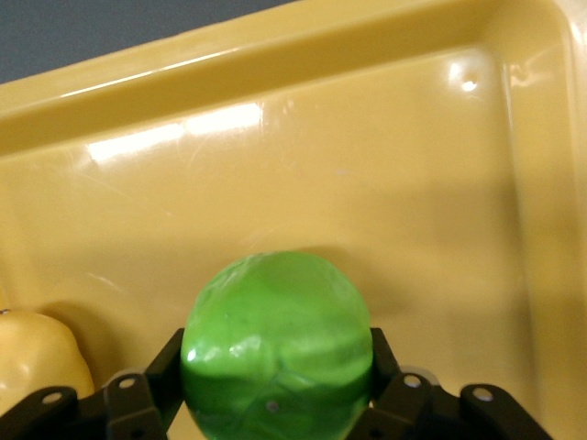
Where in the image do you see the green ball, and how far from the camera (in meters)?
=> (274, 345), 0.115 meters
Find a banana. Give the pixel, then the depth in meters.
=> No banana in this image.
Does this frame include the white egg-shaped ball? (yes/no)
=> No.
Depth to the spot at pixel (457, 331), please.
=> 0.174 meters.
